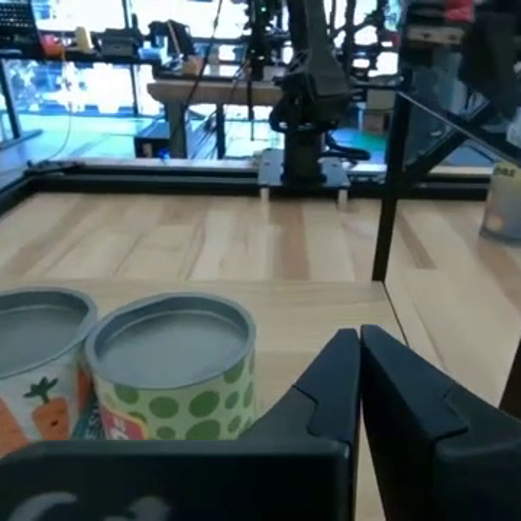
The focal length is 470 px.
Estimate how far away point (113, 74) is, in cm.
342.4
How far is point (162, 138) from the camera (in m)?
2.236
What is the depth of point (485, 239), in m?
0.553
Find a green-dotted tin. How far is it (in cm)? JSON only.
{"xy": [171, 346], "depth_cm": 19.6}
